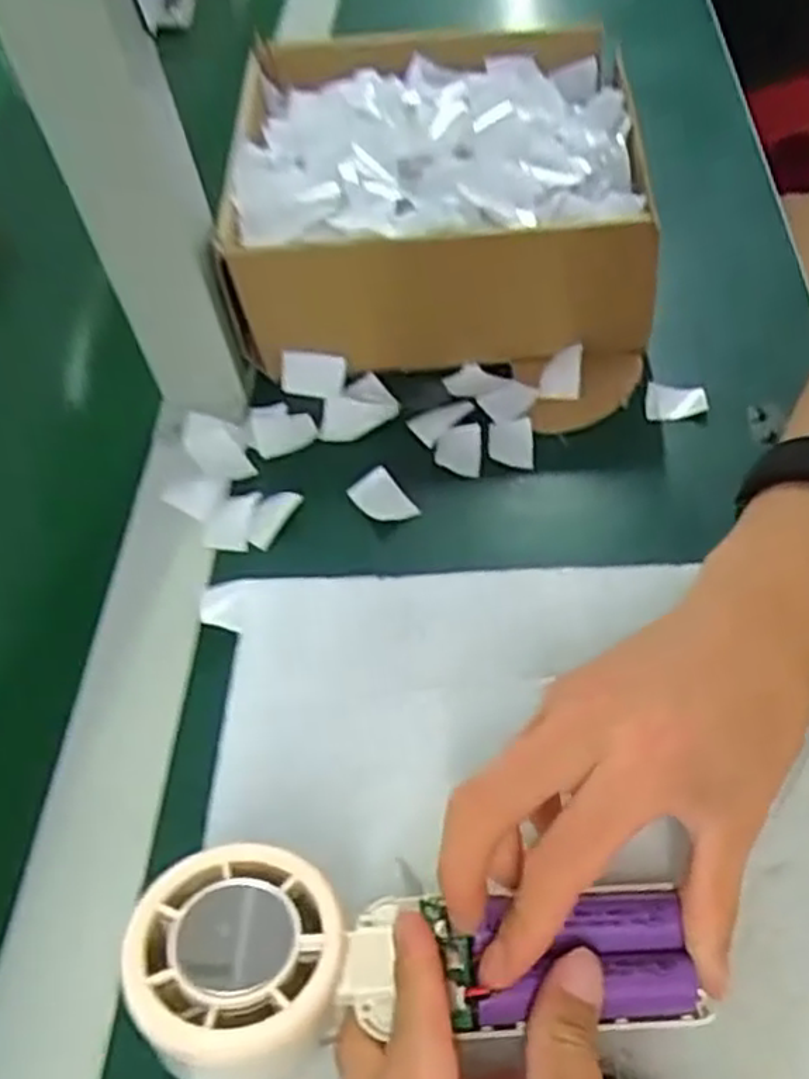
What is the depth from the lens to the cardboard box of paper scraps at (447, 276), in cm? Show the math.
Opposite edges: (217, 229), (659, 229)
Real size across the view: about 23.8 cm
Size in pixels = 659 - 217 = 442 px
Focal length: about 890 px
Depth = focal length * real size / size in pixels = 890 * 23.8 / 442 = 47.9 cm
